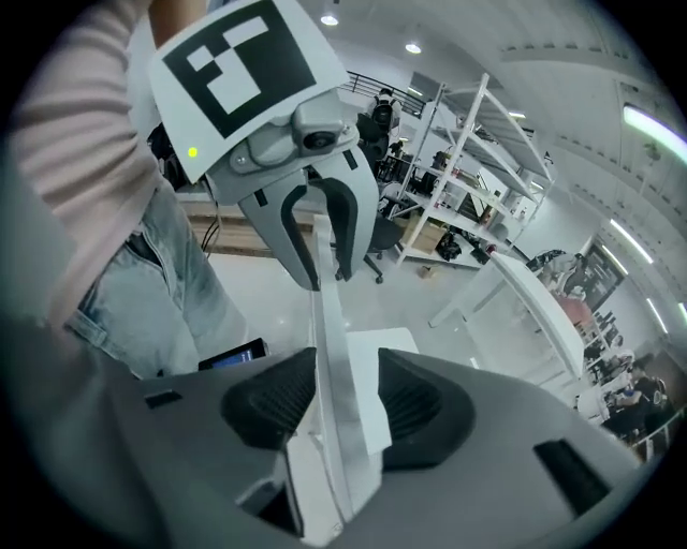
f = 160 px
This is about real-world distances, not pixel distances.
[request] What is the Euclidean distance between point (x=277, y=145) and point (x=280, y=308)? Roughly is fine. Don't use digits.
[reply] one hundred twelve centimetres
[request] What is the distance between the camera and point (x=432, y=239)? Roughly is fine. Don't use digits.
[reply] one hundred sixty-eight centimetres
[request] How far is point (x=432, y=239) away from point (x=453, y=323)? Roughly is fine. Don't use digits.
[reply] ninety-two centimetres
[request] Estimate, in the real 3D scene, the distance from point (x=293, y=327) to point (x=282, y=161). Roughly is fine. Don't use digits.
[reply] one hundred five centimetres
